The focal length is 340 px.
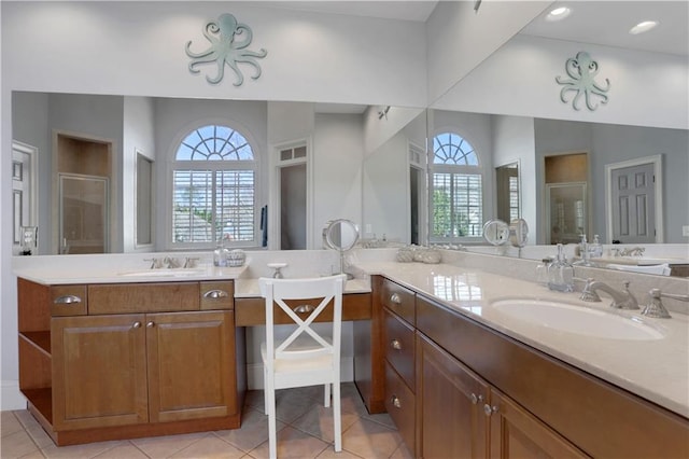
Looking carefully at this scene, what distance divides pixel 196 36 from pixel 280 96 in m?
0.70

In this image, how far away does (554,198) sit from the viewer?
1.49 m

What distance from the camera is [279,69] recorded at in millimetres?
2473

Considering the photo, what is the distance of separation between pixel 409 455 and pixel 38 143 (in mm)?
3016

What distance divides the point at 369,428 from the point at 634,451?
5.35 feet

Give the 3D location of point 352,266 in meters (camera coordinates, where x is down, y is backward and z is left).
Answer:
(0.27, -2.44, -0.06)

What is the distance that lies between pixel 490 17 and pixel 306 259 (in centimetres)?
189

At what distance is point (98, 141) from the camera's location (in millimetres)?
2332

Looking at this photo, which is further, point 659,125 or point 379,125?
point 379,125

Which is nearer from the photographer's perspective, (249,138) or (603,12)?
(603,12)

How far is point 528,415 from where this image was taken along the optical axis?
0.81 metres

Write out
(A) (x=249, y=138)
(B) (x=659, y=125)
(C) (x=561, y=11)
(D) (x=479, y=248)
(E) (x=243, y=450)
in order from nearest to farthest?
(B) (x=659, y=125), (C) (x=561, y=11), (E) (x=243, y=450), (D) (x=479, y=248), (A) (x=249, y=138)

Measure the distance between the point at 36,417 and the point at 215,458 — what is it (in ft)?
4.31

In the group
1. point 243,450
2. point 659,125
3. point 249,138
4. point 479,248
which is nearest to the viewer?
point 659,125

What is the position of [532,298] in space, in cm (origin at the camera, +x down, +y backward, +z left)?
(25, -122, -68)

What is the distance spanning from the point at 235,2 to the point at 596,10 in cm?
221

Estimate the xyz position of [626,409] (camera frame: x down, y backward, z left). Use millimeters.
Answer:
(309, -577, -482)

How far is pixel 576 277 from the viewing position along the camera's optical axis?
4.39ft

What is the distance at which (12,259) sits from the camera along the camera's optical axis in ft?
7.30

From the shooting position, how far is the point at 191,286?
1.87 m

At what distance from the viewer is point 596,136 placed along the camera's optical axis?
127cm

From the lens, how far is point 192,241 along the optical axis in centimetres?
241

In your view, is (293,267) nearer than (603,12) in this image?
No
